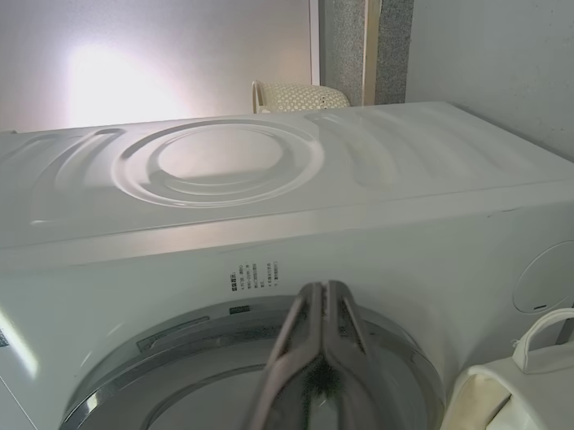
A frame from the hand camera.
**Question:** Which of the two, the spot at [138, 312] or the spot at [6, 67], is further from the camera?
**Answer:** spot at [6, 67]

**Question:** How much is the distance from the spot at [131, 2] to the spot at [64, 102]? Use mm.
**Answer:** 337

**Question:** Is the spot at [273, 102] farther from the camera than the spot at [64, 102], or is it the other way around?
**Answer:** spot at [64, 102]

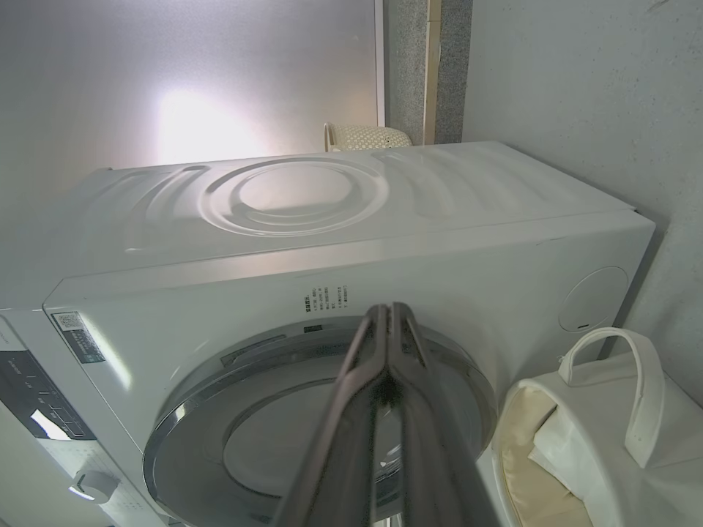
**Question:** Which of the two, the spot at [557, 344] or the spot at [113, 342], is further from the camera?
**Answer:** spot at [557, 344]

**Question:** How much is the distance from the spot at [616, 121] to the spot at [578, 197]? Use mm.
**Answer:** 134

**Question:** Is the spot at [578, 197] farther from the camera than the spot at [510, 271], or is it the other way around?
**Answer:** spot at [578, 197]

